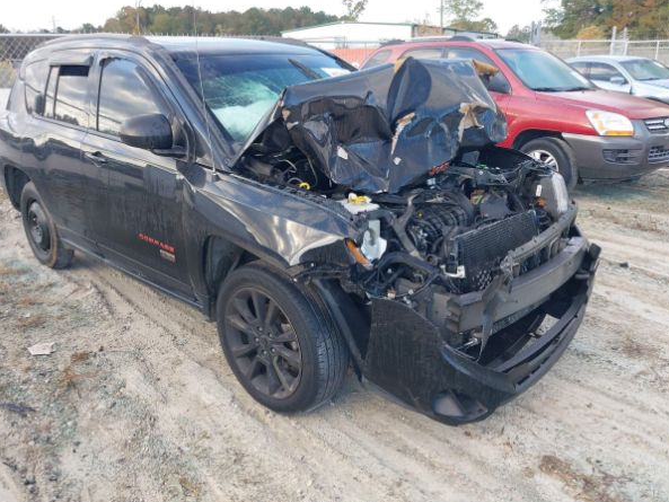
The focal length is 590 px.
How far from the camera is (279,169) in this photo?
3.24 metres

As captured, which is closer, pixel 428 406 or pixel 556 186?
pixel 428 406

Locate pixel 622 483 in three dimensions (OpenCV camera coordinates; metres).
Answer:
(1.30, 1.05, 2.70)

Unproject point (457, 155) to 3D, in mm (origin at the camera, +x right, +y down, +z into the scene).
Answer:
(762, -595, 3689)

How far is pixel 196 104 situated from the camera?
344cm

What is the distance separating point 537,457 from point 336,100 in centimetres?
204

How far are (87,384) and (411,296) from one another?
85.4 inches

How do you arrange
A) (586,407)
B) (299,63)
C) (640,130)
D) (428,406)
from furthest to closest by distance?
(640,130) > (299,63) > (586,407) > (428,406)

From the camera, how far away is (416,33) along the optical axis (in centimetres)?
3703

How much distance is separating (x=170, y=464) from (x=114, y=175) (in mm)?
1922

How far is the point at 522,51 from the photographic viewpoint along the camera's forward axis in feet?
26.0

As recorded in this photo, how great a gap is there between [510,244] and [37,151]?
3.71m

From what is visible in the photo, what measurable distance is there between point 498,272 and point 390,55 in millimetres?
6954

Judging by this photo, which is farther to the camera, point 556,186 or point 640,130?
point 640,130

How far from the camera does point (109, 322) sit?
4.38 meters

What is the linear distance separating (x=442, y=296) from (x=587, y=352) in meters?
1.73

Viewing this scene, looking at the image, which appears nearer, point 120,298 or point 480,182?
point 480,182

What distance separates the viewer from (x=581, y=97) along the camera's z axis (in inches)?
282

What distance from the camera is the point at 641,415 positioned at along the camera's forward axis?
3171 mm

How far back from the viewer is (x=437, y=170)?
333 cm

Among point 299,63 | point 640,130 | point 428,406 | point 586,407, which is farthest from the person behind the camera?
point 640,130

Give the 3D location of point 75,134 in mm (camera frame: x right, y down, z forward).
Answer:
(-1872, -839, 4240)

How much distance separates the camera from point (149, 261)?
3852 mm
